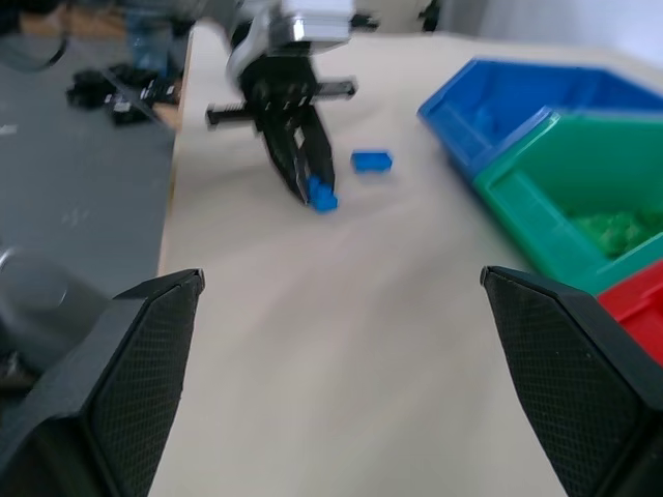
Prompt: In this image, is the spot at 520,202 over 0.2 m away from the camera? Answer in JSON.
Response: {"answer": true}

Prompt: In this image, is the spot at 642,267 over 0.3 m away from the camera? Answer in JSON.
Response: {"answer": false}

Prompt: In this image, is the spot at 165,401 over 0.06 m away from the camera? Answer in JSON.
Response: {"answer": true}

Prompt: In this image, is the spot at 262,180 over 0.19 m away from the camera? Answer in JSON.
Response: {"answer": true}

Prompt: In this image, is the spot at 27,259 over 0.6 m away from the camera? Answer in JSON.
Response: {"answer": false}

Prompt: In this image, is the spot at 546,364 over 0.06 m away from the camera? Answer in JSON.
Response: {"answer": true}

